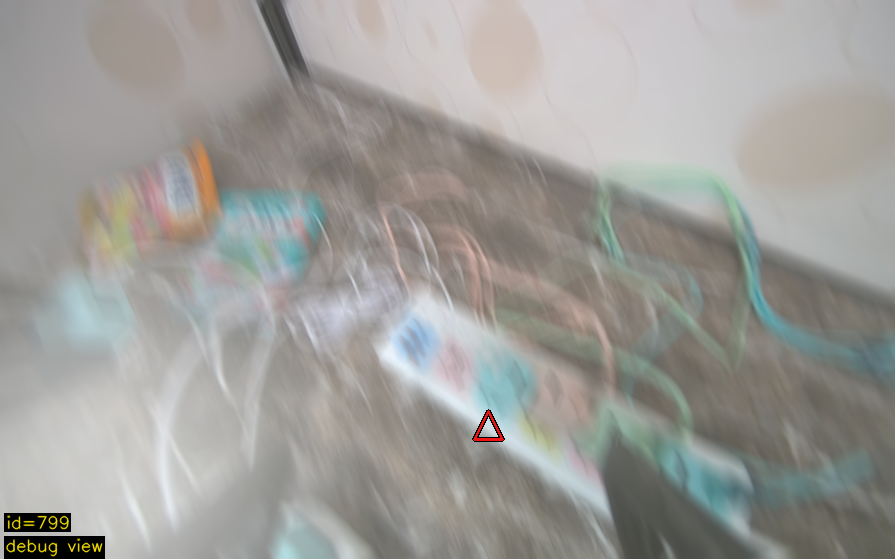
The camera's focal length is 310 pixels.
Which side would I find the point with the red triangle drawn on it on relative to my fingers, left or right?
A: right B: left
A
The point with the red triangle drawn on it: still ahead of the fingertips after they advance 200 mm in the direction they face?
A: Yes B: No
B
